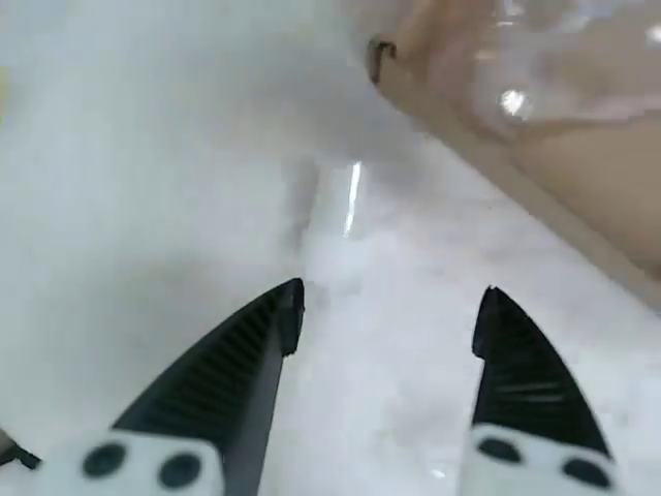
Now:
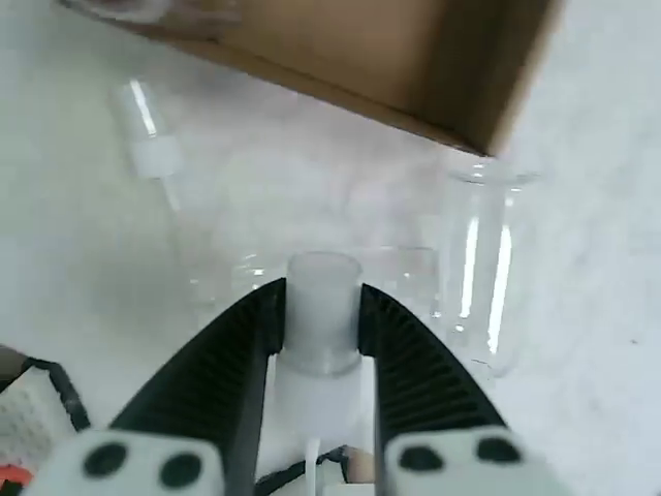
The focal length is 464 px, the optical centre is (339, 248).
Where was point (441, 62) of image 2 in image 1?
out of view
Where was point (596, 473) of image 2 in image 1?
out of view
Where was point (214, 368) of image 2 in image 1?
on the gripper
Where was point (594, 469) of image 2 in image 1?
out of view
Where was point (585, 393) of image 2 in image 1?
out of view
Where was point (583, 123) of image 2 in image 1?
out of view
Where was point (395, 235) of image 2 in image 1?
hidden
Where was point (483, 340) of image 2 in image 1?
out of view
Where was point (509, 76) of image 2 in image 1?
out of view
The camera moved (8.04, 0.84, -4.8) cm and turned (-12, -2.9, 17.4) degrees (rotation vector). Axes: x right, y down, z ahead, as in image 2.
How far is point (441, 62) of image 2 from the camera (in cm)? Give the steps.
Same point in image 1: out of view, so can't triangulate
Estimated depth ~ 19.7 cm
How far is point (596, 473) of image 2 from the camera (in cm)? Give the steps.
Same point in image 1: out of view, so can't triangulate
Estimated depth ~ 26.8 cm
